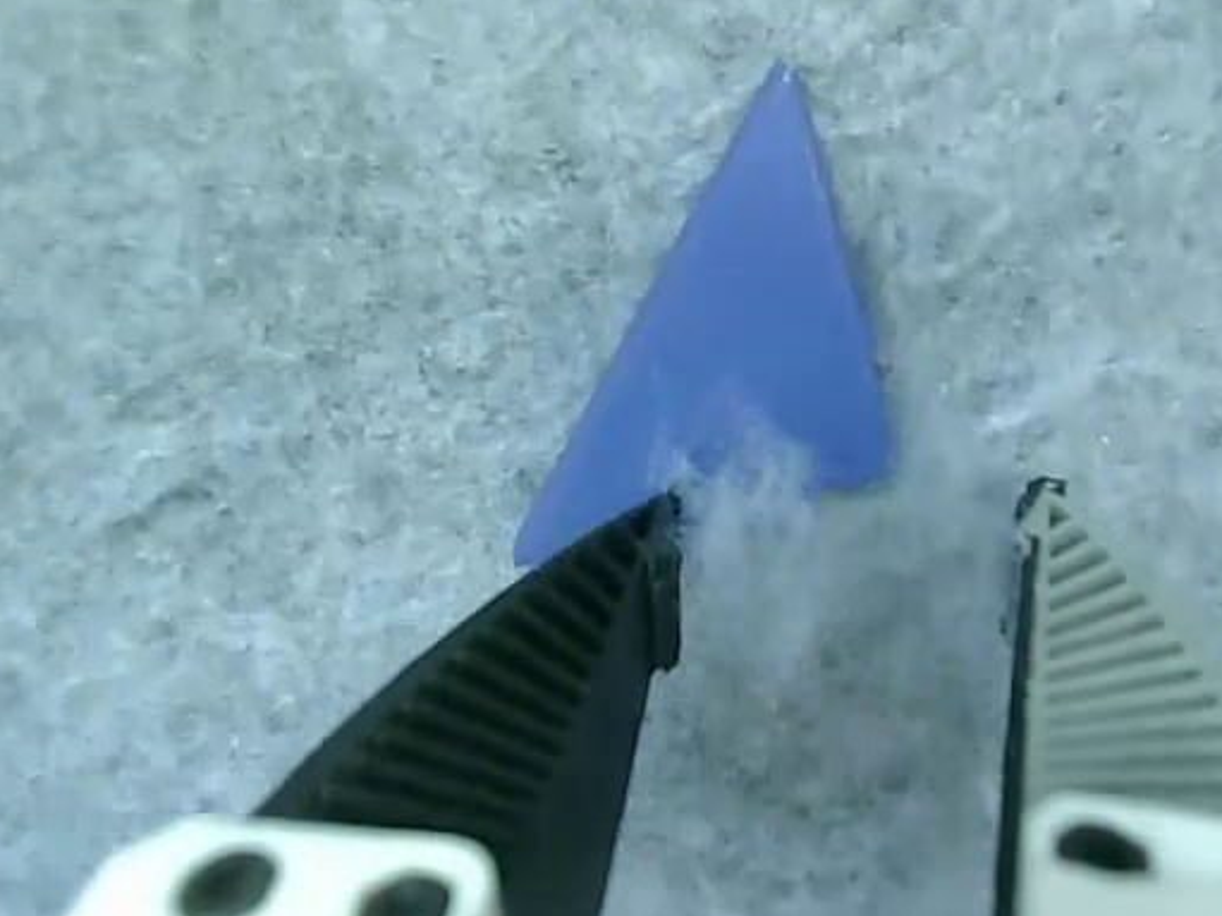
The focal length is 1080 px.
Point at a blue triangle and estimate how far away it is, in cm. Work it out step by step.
Pixel: (742, 343)
Edges: (639, 308), (895, 443)
Apparent size = √((895 − 639)² + (443 − 308)²) = 289 px
Actual size ≈ 3.3 cm
Distance from the camera = focal length × actual size ÷ apparent size = 1080 × 3.3 ÷ 289 = 12.3 cm
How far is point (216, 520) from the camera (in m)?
0.13
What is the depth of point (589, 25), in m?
0.11
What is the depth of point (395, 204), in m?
0.11
